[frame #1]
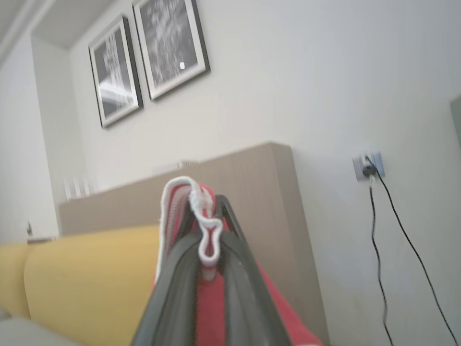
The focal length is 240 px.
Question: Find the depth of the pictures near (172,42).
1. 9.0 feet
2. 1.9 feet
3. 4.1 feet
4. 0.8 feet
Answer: 3

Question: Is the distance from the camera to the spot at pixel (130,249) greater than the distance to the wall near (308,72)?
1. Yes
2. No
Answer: 2

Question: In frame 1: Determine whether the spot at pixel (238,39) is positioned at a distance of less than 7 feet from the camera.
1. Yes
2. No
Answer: 1

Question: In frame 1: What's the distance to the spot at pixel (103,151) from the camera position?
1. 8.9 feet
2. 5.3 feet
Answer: 2

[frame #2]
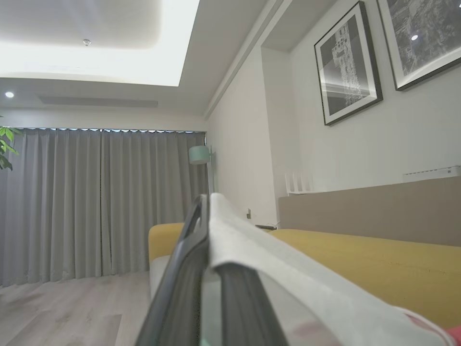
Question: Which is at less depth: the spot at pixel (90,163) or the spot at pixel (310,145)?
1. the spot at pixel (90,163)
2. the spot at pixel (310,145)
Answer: 2

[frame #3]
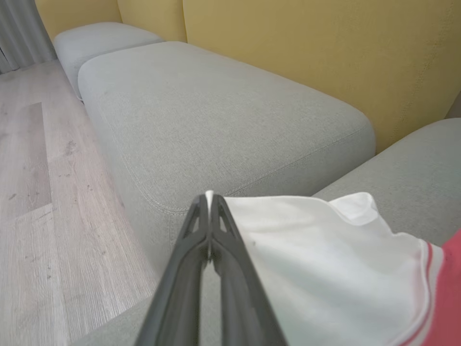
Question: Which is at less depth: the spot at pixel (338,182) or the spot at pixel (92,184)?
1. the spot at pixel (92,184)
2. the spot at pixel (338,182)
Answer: 2

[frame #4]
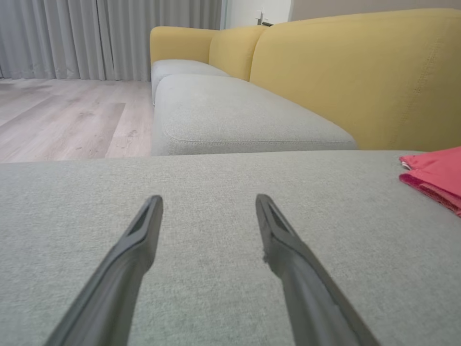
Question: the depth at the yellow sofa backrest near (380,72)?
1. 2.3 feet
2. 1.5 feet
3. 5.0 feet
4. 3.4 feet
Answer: 1

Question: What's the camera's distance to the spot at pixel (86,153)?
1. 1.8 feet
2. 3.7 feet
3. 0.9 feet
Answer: 2

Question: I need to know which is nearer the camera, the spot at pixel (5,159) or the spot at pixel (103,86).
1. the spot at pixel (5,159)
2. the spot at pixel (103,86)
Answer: 1

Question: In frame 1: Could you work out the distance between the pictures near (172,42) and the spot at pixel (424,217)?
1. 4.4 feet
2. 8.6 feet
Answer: 1

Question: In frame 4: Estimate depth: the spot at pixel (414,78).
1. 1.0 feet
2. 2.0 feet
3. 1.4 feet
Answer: 2

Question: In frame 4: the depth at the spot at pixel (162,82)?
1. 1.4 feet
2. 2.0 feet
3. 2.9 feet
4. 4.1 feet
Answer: 4

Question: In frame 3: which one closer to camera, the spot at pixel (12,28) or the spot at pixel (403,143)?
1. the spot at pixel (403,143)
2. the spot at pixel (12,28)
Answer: 1

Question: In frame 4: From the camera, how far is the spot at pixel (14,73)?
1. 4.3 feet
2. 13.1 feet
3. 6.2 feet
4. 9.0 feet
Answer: 4

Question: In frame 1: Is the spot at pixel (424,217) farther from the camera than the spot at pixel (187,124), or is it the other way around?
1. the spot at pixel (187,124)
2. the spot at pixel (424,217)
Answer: 1

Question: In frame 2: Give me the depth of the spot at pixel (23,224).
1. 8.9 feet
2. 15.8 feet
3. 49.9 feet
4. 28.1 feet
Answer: 1

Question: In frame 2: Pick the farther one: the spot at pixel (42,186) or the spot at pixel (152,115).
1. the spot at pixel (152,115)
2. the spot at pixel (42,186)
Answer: 1

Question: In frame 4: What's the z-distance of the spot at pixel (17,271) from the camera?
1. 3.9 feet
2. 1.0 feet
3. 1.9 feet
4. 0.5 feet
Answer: 4

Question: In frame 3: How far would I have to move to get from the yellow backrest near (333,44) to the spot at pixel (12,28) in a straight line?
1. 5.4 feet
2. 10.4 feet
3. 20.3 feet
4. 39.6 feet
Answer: 2

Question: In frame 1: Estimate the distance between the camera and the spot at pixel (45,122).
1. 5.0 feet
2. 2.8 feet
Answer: 1

